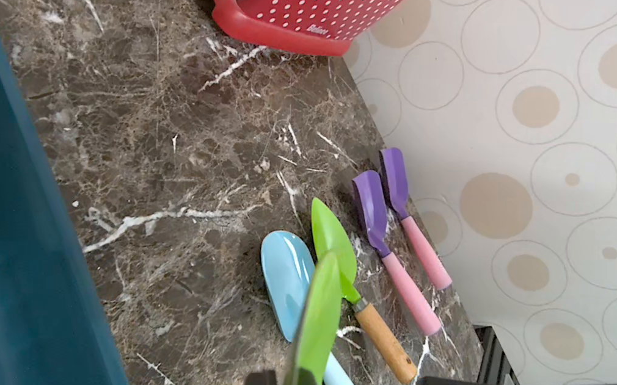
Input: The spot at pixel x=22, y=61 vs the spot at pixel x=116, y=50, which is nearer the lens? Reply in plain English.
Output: The spot at pixel x=22, y=61, it seems.
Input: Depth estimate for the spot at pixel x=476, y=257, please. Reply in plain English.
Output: About 74.0cm from the camera.
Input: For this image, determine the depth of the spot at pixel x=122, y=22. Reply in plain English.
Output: 34.2cm, roughly.
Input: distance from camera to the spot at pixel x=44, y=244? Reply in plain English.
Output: It's 19.0cm away.
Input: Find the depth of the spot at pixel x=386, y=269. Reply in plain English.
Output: It's about 54.4cm away.
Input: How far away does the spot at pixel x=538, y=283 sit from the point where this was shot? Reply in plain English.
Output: 70.5cm.
